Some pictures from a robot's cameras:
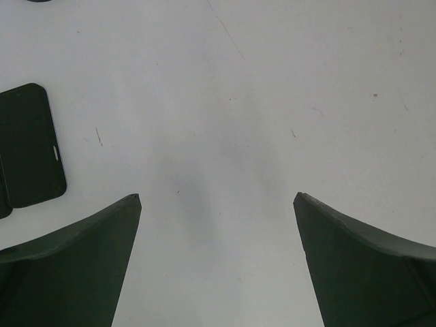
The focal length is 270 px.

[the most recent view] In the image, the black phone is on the left.
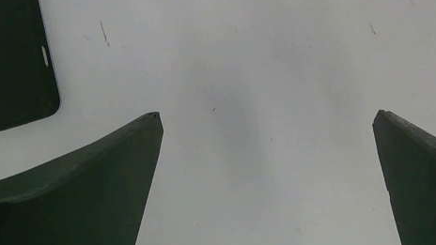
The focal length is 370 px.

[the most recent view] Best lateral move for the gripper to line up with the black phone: left.
